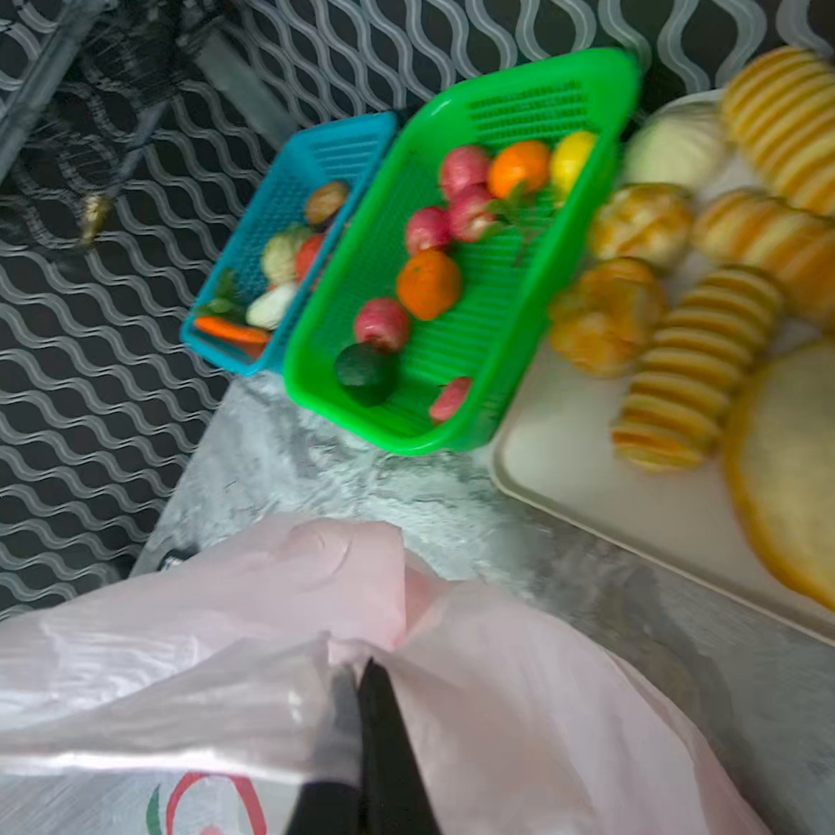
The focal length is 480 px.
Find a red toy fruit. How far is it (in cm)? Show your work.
Location: (382, 325)
Endpoints: (358, 315), (410, 332)
Size in the image = √((410 − 358)² + (332 − 315)²) = 55 px
Real size ≈ 6.2 cm
Distance from the camera = focal length × real size ÷ size in the image = 480 × 6.2 ÷ 55 = 54.1 cm
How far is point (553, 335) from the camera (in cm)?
41.0
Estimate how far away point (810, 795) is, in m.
0.251
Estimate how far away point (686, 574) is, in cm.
31.1
